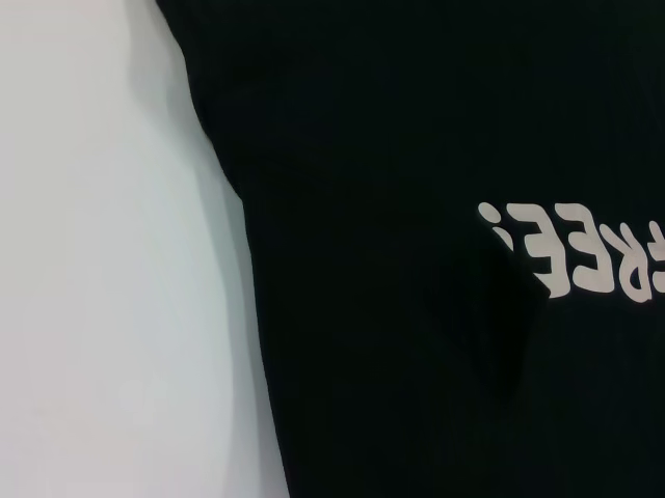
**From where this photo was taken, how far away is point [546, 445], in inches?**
11.3

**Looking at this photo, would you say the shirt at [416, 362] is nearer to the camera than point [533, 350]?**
Yes

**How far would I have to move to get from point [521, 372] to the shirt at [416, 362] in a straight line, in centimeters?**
6.2

